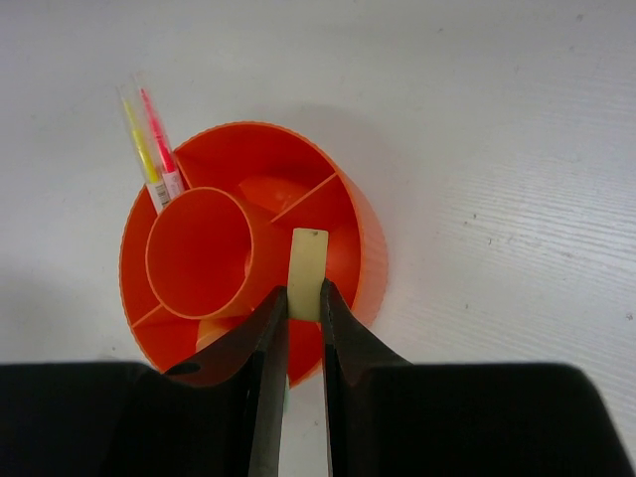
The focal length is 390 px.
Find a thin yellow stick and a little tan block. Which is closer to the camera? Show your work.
Thin yellow stick: at (141, 149), depth ≈ 21.5 cm
Little tan block: at (306, 270), depth ≈ 13.8 cm
Depths: 13.8 < 21.5
Closer to the camera: little tan block
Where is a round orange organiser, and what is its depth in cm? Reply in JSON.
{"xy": [369, 241], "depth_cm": 18.9}
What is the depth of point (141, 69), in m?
0.380
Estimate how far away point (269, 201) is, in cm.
28.2
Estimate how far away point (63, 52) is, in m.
0.424
